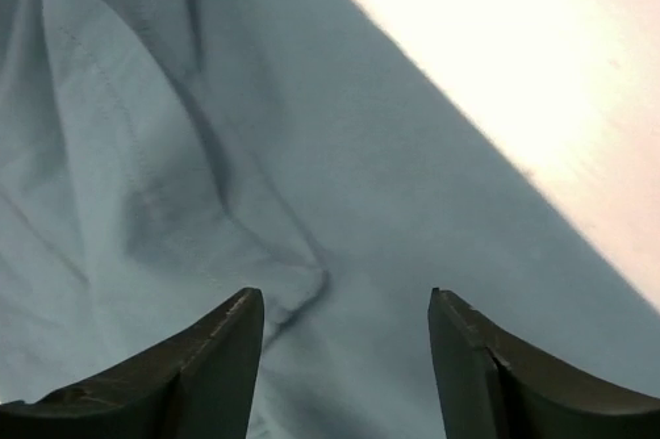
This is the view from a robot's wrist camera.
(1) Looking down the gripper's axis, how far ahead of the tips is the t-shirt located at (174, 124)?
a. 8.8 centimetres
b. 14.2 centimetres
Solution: a. 8.8 centimetres
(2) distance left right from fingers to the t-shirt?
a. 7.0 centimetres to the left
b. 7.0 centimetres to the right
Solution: a. 7.0 centimetres to the left
